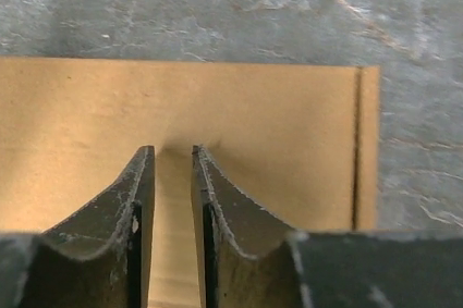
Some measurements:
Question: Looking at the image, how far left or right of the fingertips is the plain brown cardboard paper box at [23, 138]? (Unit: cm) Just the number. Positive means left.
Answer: 5.9

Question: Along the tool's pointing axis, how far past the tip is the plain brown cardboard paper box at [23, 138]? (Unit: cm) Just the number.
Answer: 1.8

